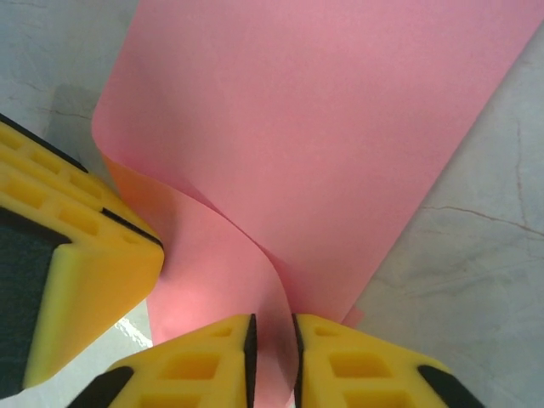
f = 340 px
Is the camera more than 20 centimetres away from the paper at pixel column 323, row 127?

no

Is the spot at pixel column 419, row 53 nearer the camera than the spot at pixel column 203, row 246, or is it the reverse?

spot at pixel column 419, row 53

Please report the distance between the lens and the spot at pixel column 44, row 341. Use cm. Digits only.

6.9

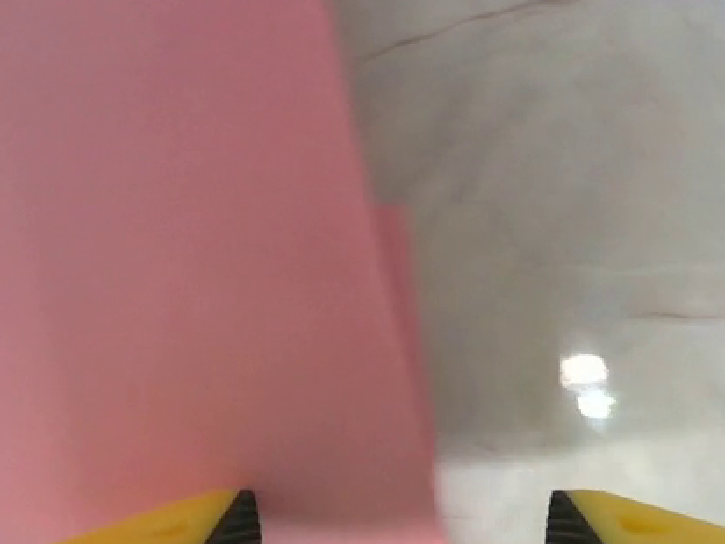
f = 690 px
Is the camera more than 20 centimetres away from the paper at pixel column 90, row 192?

no

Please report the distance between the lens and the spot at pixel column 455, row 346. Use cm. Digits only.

9.6

